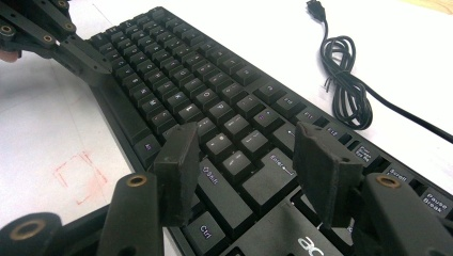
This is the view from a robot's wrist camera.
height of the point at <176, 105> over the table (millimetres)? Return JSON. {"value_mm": 21}
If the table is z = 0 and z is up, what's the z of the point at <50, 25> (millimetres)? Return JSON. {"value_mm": 67}
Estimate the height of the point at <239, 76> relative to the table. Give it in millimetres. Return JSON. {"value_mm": 23}
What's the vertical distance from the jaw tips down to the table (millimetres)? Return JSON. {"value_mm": 55}
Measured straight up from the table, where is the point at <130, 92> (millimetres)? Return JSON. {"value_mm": 18}
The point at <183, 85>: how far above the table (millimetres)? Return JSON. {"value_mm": 20}
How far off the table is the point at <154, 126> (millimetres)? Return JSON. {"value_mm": 19}
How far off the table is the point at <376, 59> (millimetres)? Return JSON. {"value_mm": 0}
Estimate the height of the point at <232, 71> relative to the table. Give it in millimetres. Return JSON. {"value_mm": 21}
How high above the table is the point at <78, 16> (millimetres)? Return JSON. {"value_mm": 0}
